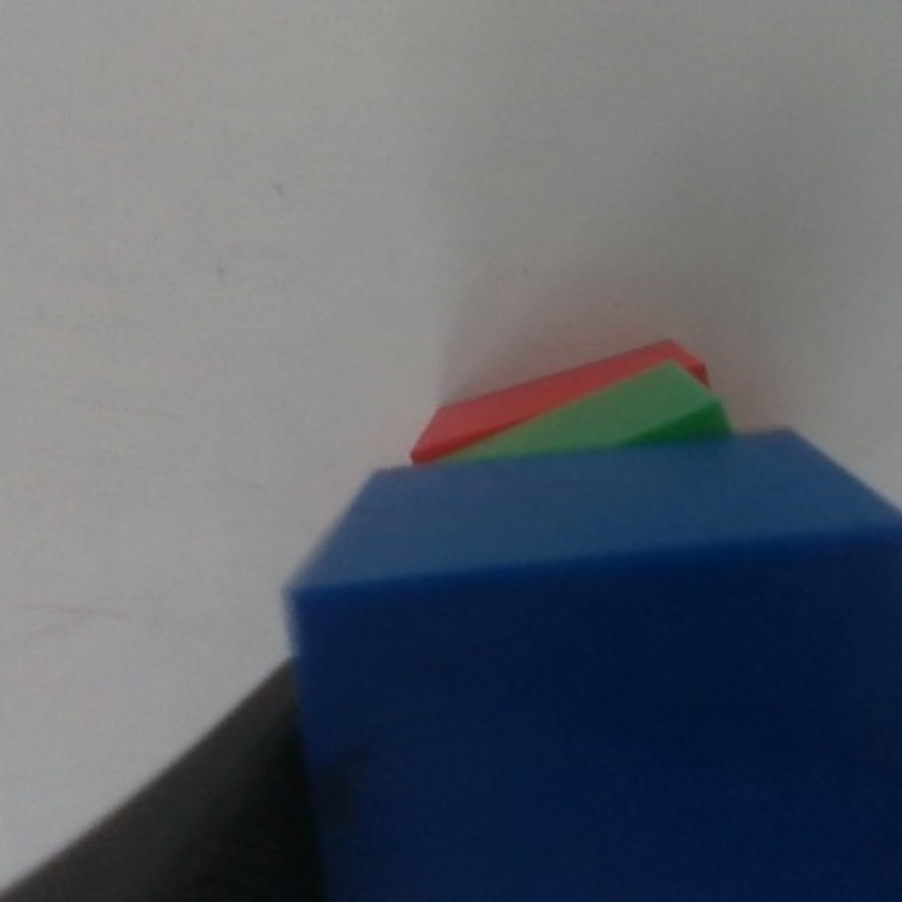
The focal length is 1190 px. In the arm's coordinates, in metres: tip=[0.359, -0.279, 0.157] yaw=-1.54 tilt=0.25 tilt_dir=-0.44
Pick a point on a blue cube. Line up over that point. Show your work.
Blue cube: at (612, 677)
Where the gripper would land: (641, 740)
Gap right in the picture ≈ -0.005 m
Gap up in the picture ≈ 0.013 m
Picture right, in the arm's axes = (cos(yaw), sin(yaw)) = (cos(-1.54), sin(-1.54)) = (0.031, -1.000)
Picture up, in the arm's axes = (-sin(yaw), cos(yaw)) = (1.000, 0.031)
Move = gap right × picture right + gap up × picture up = -0.005 × (0.031, -1.000) + 0.013 × (1.000, 0.031) = (0.013, 0.005) m
Target = tip + move = (0.359, -0.279) + (0.013, 0.005) = (0.372, -0.274) m
Length of the move = √(0.013² + 0.005²) = 0.014 m
Already lined up (within 0.02 m)? 0.014 < 0.02, so yes
